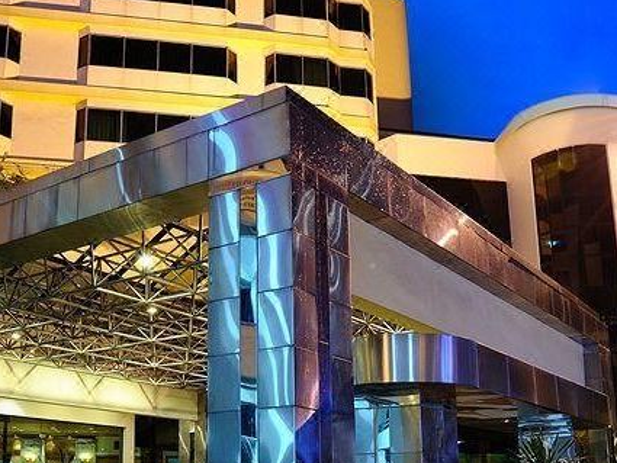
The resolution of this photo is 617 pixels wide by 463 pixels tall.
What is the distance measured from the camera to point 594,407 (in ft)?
62.4

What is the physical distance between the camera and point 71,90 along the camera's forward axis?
117 ft

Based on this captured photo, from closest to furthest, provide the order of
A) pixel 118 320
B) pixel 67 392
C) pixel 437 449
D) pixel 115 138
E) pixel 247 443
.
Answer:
pixel 247 443, pixel 437 449, pixel 118 320, pixel 67 392, pixel 115 138

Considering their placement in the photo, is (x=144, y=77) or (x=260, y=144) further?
(x=144, y=77)

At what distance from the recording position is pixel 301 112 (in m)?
9.89

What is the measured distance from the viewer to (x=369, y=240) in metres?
12.2

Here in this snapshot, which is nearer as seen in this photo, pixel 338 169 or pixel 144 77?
pixel 338 169

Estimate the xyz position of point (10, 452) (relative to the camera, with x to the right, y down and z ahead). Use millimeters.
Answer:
(-9406, 6981, 28352)

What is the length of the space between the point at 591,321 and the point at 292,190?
14849mm

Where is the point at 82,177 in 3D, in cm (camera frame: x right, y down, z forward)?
(-283, -67, 1133)

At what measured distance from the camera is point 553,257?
127 ft

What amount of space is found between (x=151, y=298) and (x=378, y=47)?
1338 inches

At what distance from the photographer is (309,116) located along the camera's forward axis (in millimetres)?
10076

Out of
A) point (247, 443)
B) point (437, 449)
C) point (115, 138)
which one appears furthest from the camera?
point (115, 138)

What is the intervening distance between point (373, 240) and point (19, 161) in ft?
83.3

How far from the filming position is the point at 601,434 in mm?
21283

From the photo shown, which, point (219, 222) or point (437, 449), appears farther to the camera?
point (437, 449)

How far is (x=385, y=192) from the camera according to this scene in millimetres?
11857

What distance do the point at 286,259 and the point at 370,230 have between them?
10.5 ft

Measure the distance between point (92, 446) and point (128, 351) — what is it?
7209mm

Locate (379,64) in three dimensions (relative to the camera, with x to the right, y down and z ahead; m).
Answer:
(3.82, -8.95, 48.61)

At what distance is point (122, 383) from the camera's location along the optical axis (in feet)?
99.3

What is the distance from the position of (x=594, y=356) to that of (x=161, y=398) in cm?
1599
